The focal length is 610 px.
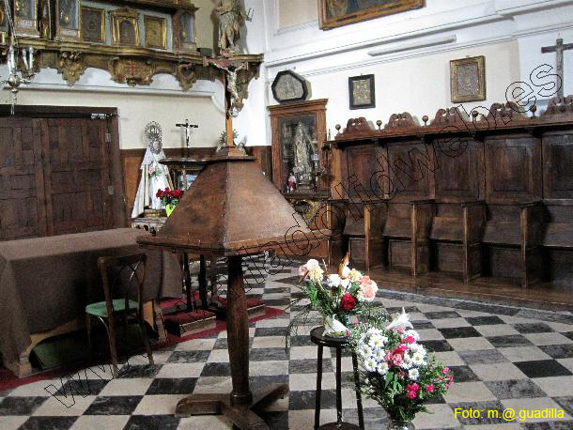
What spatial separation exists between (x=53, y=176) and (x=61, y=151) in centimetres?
36

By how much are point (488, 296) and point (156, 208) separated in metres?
4.75

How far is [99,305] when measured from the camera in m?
4.63

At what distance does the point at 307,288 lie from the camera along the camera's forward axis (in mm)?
3172

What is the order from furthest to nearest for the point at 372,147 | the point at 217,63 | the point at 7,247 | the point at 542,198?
1. the point at 372,147
2. the point at 542,198
3. the point at 7,247
4. the point at 217,63

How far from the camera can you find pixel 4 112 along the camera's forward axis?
7555mm

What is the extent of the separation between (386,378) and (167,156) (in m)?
7.12

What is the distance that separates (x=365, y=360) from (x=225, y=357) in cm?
249

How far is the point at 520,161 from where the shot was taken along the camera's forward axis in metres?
6.76

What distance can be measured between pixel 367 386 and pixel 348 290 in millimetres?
581

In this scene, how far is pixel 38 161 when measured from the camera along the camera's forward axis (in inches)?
311

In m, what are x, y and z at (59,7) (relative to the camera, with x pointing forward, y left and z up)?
(7.84, 2.90, 2.66)

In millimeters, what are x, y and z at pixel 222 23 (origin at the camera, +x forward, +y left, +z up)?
(9391, 983, 2922)

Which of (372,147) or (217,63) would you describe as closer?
(217,63)

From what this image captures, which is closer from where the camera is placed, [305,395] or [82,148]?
[305,395]

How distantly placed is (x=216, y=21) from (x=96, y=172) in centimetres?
325

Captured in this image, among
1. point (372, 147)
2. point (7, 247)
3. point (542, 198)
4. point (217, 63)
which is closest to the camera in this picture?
point (217, 63)

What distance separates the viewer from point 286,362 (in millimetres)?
4684

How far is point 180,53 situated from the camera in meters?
9.09

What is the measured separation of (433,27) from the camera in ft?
24.5

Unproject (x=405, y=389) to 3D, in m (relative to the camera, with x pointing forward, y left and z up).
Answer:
(2.54, -0.49, -0.72)

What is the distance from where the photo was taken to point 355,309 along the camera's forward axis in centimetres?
312
